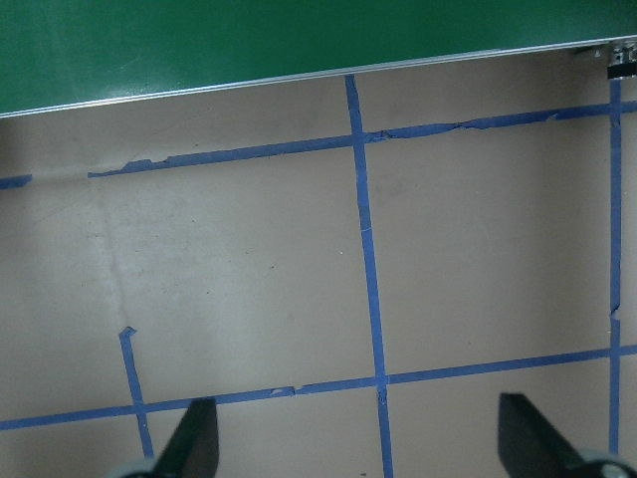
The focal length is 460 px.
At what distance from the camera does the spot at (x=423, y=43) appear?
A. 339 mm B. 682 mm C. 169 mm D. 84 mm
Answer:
A. 339 mm
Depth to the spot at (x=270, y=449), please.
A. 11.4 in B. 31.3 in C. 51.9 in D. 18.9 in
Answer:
D. 18.9 in
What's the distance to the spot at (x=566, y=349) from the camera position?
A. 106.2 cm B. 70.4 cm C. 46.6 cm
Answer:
C. 46.6 cm
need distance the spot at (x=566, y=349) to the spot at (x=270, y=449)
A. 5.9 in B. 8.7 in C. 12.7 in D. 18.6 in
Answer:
C. 12.7 in
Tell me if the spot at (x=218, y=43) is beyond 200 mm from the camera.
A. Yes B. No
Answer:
A. Yes
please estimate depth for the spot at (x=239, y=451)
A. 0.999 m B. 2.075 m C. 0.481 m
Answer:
C. 0.481 m
